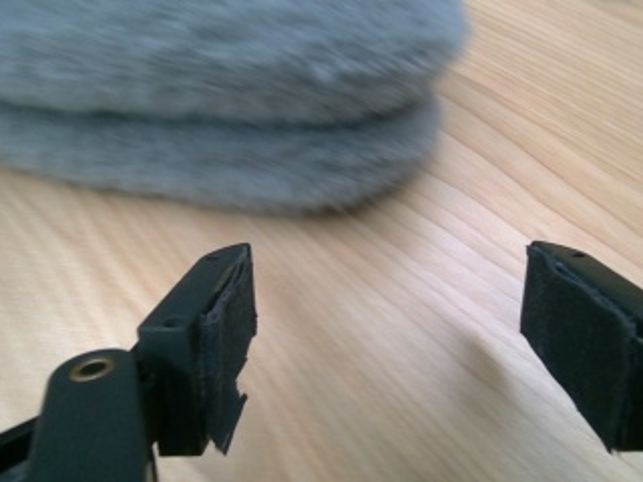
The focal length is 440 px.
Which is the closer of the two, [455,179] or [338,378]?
[338,378]

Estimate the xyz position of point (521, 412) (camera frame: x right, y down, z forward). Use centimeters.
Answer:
(5.0, 4.3, 10.6)

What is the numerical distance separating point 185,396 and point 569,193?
128mm

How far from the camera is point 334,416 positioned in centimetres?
11.0

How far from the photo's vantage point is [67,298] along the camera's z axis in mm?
132

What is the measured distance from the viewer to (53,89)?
0.428 feet

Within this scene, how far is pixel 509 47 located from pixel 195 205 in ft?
0.447

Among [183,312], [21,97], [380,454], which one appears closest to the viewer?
[183,312]

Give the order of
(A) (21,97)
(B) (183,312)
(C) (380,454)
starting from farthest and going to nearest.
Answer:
(A) (21,97)
(C) (380,454)
(B) (183,312)

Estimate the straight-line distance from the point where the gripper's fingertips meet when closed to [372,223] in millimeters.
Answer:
27

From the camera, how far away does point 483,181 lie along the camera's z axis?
140 mm

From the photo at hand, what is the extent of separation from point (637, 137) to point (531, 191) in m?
0.047

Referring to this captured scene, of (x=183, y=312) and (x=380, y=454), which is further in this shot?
(x=380, y=454)

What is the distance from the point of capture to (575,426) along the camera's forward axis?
104mm

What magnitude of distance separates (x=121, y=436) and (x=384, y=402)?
0.245 feet

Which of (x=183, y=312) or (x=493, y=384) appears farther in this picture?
(x=493, y=384)

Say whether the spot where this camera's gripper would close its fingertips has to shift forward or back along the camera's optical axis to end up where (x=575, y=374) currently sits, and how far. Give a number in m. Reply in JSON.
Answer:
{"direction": "back", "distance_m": 0.036}

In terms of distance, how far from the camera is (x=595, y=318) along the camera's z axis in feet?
0.227

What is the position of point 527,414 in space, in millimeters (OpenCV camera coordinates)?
(52, 44, 106)

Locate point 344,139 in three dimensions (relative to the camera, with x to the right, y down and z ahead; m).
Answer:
(0.007, -0.029, 0.127)

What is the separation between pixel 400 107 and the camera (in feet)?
0.408

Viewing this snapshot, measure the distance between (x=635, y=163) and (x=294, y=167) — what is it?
0.372 feet

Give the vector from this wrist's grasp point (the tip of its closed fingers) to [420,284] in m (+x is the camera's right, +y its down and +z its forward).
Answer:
(0.012, 0.006, 0.014)

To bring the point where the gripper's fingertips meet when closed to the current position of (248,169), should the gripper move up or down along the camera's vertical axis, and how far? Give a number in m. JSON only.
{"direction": "up", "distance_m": 0.028}

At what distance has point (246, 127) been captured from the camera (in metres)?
0.130

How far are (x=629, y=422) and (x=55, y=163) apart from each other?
166 mm

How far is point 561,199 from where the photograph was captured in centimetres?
13.4
